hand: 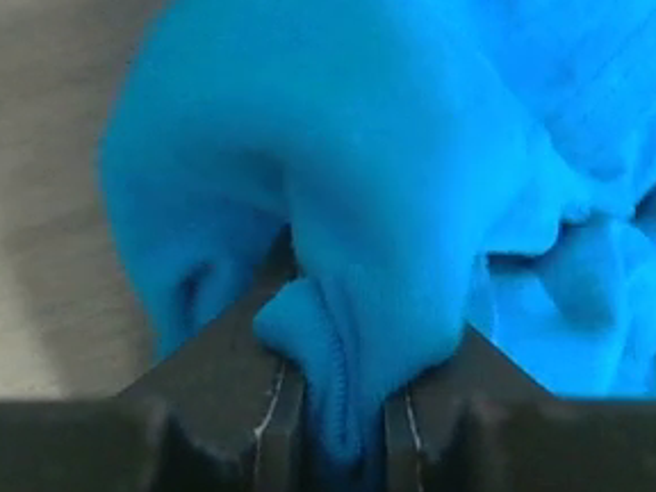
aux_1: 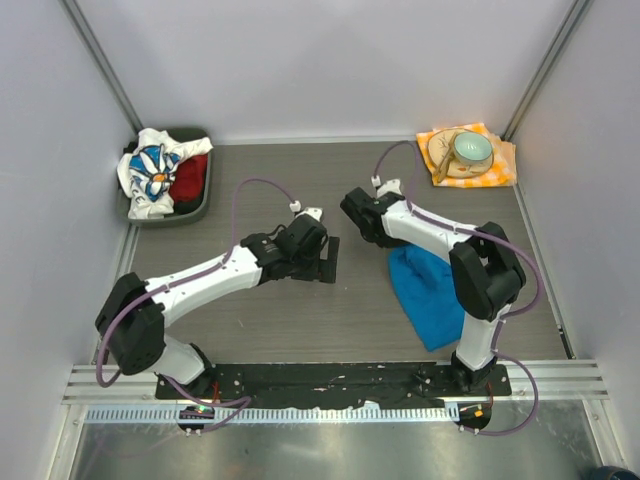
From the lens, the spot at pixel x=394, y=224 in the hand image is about 11.6 cm away.
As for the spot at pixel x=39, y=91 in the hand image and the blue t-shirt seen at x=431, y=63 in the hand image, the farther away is the spot at pixel x=39, y=91 in the hand image.
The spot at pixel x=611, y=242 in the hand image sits 23.0 cm from the camera.
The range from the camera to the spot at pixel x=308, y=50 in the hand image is 15.4 cm.
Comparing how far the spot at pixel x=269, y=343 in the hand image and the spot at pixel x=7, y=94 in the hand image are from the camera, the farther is the spot at pixel x=7, y=94 in the hand image.
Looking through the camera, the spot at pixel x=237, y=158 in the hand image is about 14.8 cm away.
